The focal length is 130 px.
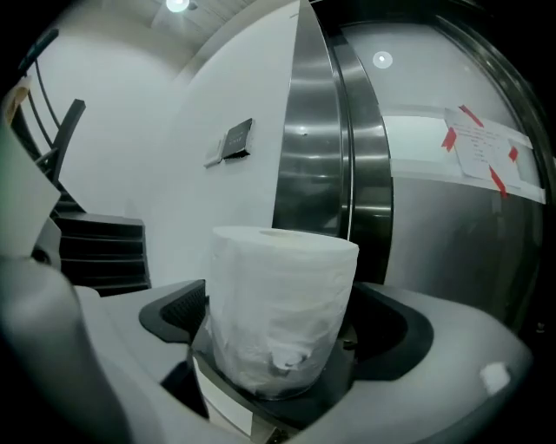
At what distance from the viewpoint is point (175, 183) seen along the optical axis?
51.5 cm

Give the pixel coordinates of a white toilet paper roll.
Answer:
[282, 277]

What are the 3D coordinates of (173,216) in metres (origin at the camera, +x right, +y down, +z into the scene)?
(-0.458, -0.019, 0.483)

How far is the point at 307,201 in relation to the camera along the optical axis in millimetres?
135

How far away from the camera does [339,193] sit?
0.388 feet

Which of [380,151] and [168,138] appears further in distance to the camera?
[168,138]

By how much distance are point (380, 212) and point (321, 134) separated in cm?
24.8

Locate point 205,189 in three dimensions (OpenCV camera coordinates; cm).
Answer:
(-21.2, -9.1, 34.9)

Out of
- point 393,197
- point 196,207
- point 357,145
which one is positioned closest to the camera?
point 393,197

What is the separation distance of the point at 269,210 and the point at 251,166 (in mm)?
109

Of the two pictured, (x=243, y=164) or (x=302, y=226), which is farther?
(x=243, y=164)

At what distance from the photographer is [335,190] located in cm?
12.0

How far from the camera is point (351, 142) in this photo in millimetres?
306

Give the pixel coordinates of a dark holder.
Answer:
(261, 403)

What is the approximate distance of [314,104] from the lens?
0.443 feet

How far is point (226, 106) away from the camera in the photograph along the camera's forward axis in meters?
0.362

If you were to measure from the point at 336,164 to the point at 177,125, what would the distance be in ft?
4.035

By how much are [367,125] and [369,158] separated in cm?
11.0

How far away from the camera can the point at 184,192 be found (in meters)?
0.442
